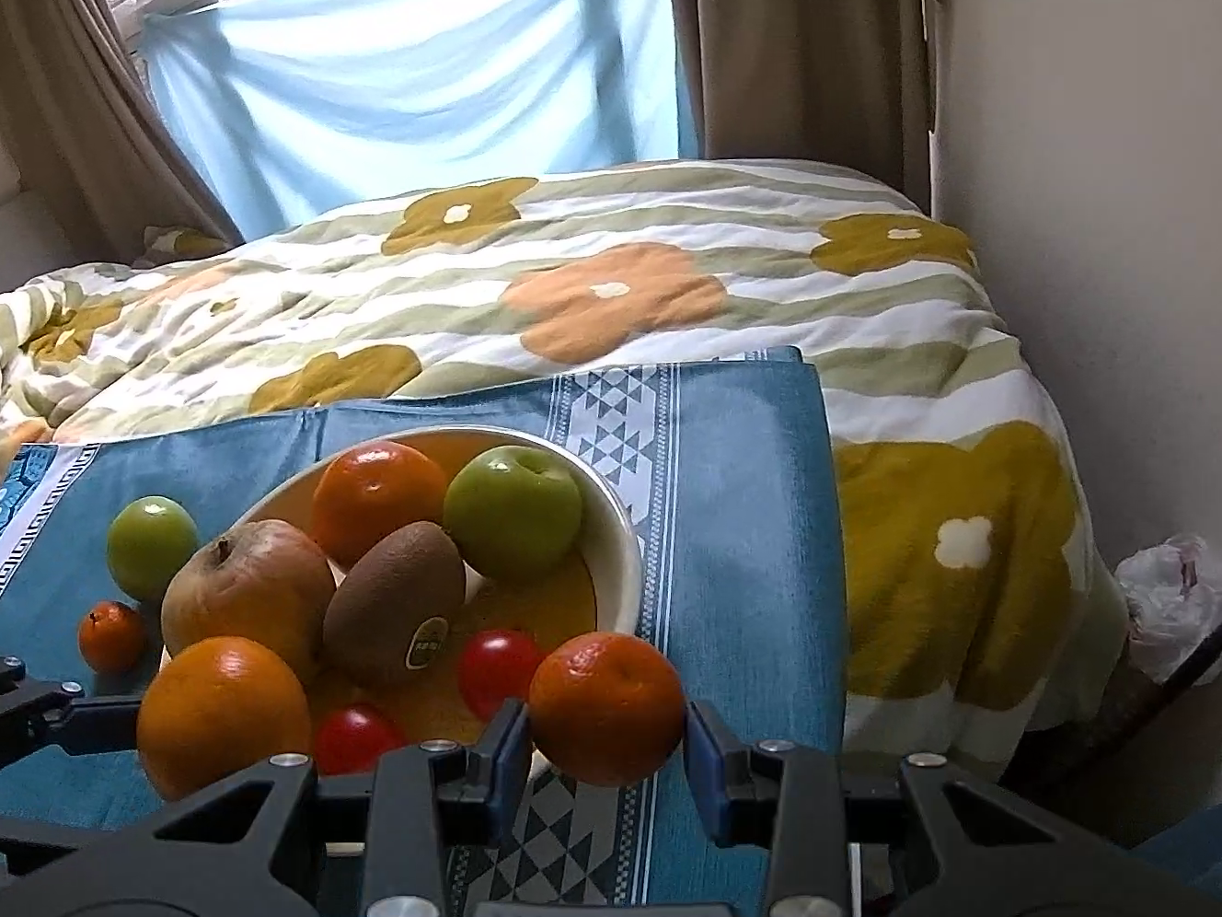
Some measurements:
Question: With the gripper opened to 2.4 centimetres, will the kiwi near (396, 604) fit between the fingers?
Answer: No.

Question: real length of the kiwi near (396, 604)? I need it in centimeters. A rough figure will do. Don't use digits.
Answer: Six centimetres.

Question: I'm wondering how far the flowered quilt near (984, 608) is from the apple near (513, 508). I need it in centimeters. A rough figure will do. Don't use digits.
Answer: Forty centimetres.

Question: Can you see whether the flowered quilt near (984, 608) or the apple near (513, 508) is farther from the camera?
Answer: The flowered quilt.

